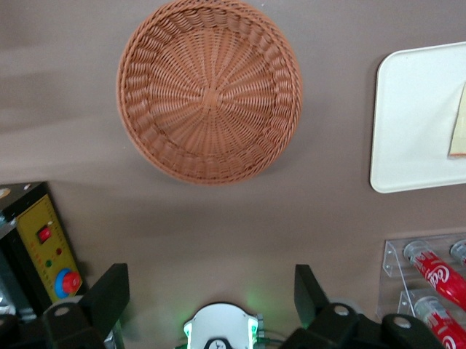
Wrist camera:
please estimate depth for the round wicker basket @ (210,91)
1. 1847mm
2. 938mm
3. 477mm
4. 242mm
3
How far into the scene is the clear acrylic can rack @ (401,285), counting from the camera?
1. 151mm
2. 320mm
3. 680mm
3
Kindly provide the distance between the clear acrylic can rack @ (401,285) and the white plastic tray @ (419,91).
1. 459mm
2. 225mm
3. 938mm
1
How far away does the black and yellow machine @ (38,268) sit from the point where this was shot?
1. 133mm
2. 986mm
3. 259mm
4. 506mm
4
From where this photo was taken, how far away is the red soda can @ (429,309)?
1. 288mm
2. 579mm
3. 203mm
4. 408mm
2
